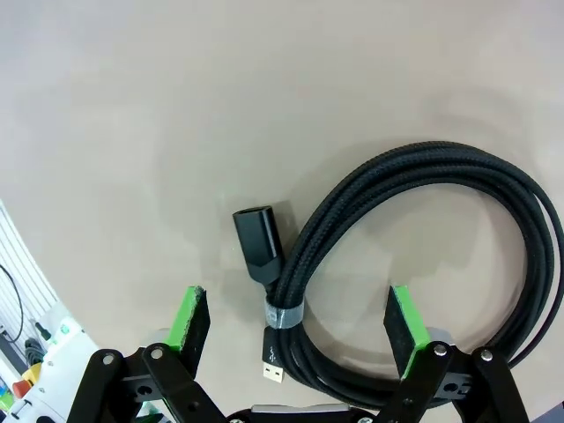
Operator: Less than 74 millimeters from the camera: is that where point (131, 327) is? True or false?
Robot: False
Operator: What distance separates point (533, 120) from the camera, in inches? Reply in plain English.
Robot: The distance between the lens and point (533, 120) is 4.3 inches.
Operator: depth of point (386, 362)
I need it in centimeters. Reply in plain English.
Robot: From the lens, point (386, 362) is about 16.2 centimeters away.
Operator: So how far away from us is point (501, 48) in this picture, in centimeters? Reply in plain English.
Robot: Along the camera's viewing axis, point (501, 48) is 10.3 centimeters out.
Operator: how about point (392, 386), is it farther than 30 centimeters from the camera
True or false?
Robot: False
